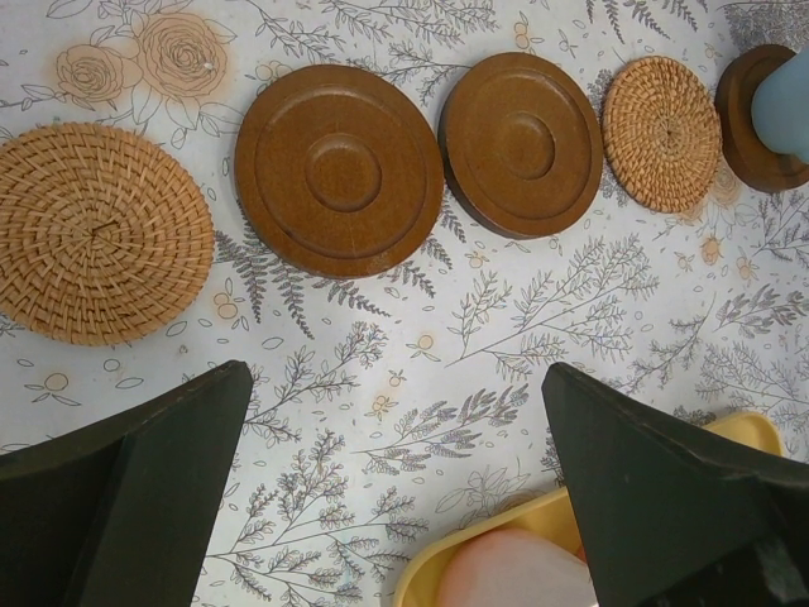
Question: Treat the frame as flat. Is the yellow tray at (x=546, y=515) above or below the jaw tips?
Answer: Below

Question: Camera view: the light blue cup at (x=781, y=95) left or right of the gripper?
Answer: Right

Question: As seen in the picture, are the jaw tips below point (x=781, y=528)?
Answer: No

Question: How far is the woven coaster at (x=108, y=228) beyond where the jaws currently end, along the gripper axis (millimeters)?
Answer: 86 mm

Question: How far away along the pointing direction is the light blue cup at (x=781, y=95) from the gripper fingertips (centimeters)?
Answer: 24.4 cm

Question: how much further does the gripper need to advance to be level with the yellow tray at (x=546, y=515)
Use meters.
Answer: 0.013 m

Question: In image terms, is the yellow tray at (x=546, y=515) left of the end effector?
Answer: No

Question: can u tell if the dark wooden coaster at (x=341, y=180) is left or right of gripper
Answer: Left

